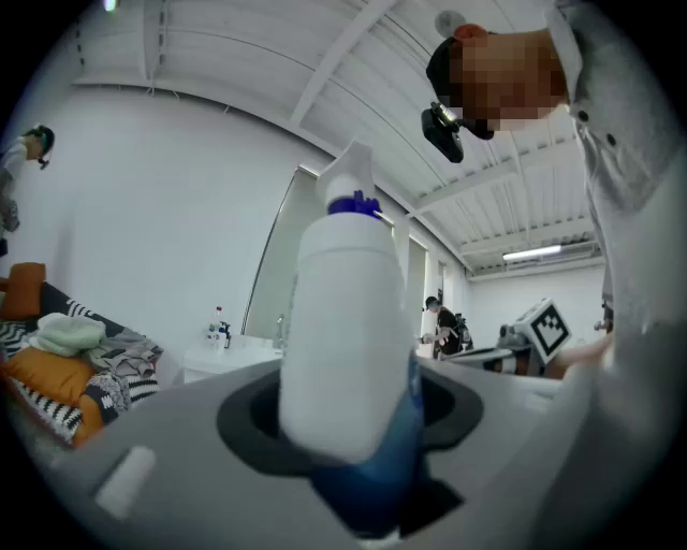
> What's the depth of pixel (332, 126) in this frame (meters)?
From the lens, pixel (332, 126) is about 1.33 meters away.
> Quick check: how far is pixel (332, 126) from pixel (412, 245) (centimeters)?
In the real scene, pixel (332, 126) and pixel (412, 245) are separated by 207 centimeters, point to point.
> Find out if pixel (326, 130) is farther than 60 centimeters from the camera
Yes.
